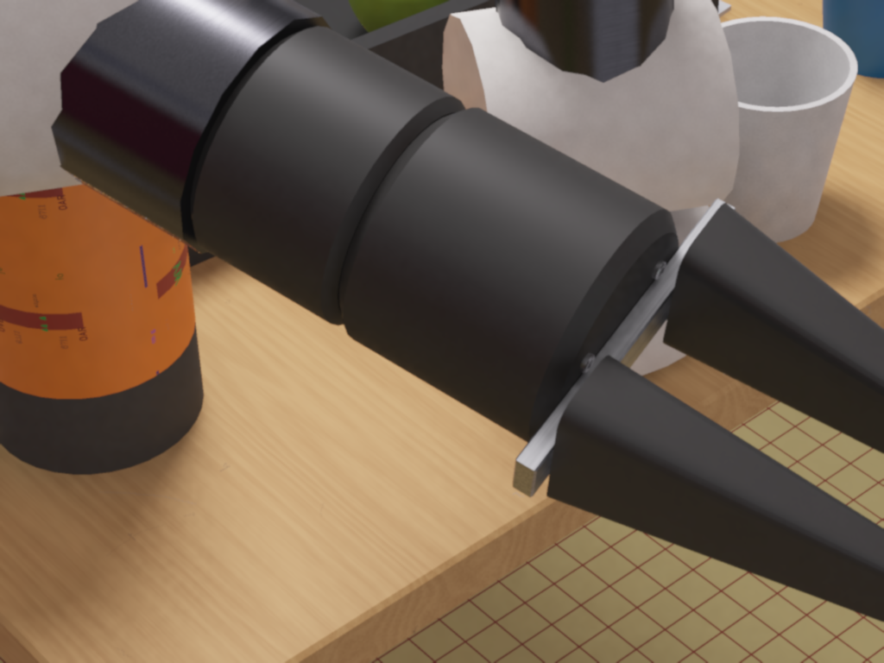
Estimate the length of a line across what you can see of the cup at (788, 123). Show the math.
Real span ≈ 9.7 cm
Opposite edges: (788, 19), (790, 238)
Apparent span = sqrt((790 - 788)^2 + (238 - 19)^2) = 219 px
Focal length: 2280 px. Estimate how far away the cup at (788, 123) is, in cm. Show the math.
Depth = focal length * real span / apparent span = 2280 * 9.7 / 219 = 101.0 cm
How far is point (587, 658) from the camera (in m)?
1.801
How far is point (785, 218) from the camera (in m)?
1.002
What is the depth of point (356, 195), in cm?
55.7
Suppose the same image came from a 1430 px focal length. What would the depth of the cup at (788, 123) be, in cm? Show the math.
Depth = focal length * real span / apparent span = 1430 * 9.7 / 219 = 63.3 cm
